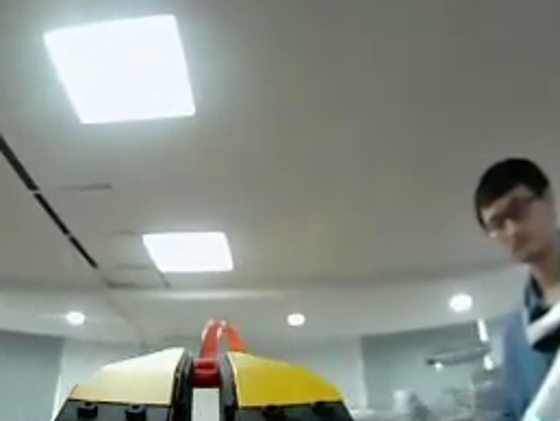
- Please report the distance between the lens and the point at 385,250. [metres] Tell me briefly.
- 3.70 m.
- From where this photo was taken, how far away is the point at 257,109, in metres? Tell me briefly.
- Looks like 2.20 m.
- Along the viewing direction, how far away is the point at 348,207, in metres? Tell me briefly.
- 3.06 m, roughly.
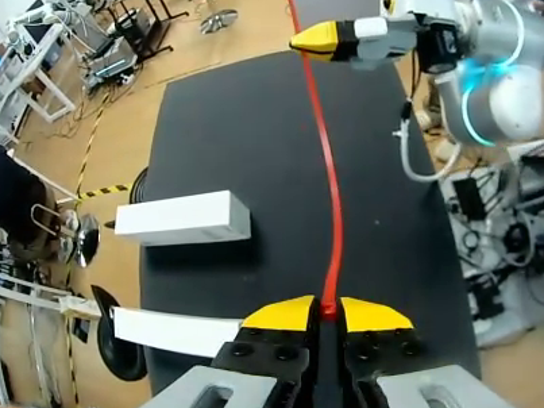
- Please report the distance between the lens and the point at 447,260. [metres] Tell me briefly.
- 0.46 m.
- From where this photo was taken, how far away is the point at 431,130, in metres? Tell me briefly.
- Looks like 1.33 m.
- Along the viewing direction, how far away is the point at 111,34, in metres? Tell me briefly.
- 2.19 m, roughly.
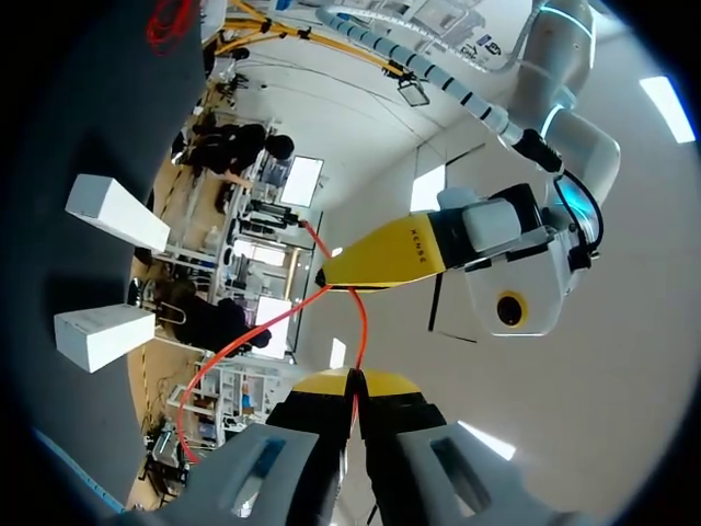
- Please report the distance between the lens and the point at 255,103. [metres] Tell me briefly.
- 2.27 m.
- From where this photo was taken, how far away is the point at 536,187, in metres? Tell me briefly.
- Looks like 1.22 m.
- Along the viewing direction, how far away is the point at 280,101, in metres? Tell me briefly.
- 2.26 m, roughly.
